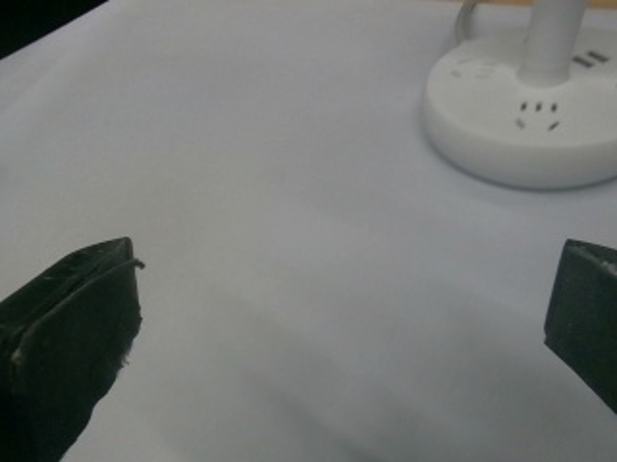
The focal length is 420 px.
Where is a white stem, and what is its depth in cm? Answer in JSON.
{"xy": [556, 24], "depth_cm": 18.6}
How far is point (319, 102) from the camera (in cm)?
29.8
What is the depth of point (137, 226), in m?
0.25
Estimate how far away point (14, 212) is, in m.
0.28
